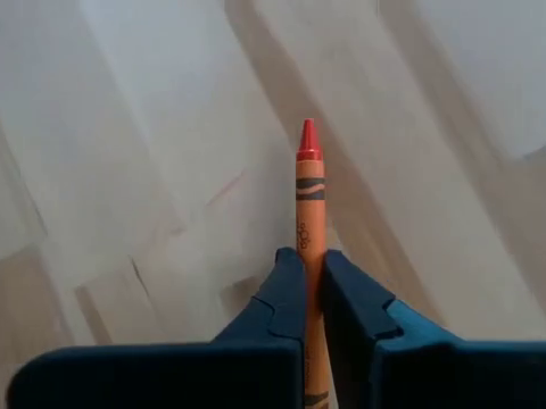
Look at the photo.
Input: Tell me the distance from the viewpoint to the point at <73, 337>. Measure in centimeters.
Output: Roughly 12.9 cm.
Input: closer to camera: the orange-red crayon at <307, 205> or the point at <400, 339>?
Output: That's the point at <400, 339>.
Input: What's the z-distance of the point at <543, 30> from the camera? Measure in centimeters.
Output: Looks like 11.0 cm.
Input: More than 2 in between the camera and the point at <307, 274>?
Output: Yes.
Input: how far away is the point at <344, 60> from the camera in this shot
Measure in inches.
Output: Estimated at 4.7 in.
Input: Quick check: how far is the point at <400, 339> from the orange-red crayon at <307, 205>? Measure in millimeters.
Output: Looks like 50 mm.
